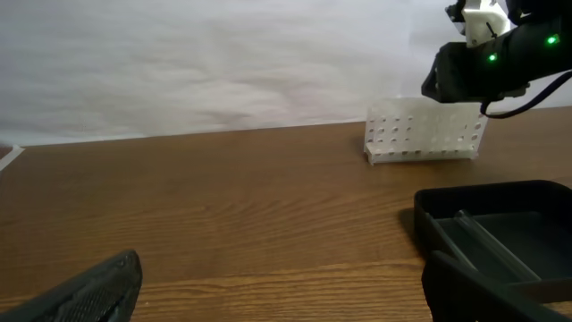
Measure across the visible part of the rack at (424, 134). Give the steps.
Actual size ≈ 18.8 cm
Edge pixels: (364, 132), (487, 125)
Size in pixels = √((487 − 364)² + (132 − 125)²) = 123 px
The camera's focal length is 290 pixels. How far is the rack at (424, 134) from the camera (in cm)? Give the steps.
Depth = focal length × actual size ÷ size in pixels = 290 × 18.8 ÷ 123 = 44.3 cm
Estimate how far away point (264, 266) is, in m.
0.316
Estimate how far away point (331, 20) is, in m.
0.533
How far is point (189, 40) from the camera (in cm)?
53.7
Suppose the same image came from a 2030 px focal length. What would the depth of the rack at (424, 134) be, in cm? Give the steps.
Depth = focal length × actual size ÷ size in pixels = 2030 × 18.8 ÷ 123 = 310.3 cm
